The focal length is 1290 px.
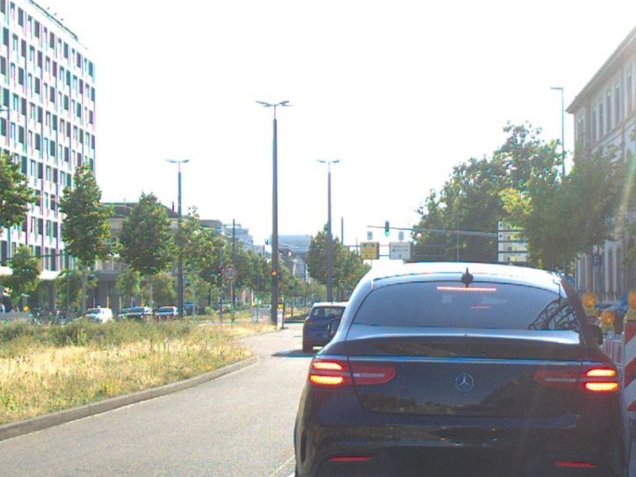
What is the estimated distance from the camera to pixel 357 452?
700 cm

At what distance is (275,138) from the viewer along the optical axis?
7475 centimetres

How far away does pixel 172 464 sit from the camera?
12.0 m

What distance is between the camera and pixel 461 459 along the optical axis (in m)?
6.84

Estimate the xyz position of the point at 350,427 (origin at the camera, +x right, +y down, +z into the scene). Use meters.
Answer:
(0.18, 0.98, 7.00)

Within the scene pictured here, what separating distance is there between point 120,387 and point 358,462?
1275 centimetres

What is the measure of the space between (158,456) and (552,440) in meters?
6.42

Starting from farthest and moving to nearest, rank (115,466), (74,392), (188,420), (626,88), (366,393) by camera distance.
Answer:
1. (626,88)
2. (74,392)
3. (188,420)
4. (115,466)
5. (366,393)

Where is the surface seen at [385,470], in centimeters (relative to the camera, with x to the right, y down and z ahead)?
(36, 119, 694)

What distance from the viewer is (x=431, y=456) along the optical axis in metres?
6.92

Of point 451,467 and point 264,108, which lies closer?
point 451,467

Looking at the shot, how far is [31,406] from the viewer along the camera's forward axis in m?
16.2

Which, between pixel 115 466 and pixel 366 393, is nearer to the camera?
pixel 366 393

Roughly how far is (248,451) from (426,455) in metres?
6.49

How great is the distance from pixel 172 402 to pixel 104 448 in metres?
5.94

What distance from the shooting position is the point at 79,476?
36.5ft

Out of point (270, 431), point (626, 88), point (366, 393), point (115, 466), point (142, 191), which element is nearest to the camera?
point (366, 393)

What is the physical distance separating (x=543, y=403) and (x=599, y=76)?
57.3 m

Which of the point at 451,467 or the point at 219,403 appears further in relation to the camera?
the point at 219,403

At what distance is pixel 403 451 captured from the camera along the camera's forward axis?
271 inches

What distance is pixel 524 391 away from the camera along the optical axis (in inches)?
271

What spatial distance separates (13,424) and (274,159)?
2391 inches

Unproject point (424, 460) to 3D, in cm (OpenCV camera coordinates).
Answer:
(57, 113, 684)
